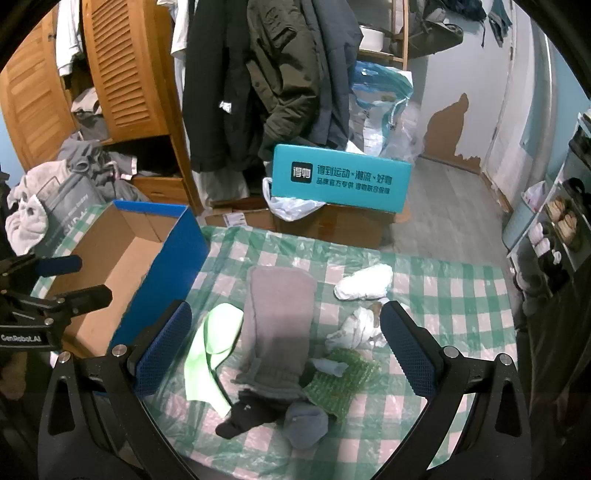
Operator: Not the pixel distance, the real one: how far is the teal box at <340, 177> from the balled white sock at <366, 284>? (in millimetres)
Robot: 296
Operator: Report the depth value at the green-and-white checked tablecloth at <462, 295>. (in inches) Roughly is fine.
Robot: 12
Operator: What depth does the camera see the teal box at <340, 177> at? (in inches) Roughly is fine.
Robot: 21
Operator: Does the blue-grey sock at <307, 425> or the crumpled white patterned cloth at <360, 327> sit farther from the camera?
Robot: crumpled white patterned cloth
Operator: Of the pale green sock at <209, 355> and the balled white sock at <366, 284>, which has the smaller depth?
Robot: pale green sock
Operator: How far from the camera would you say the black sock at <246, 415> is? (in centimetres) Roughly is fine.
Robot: 20
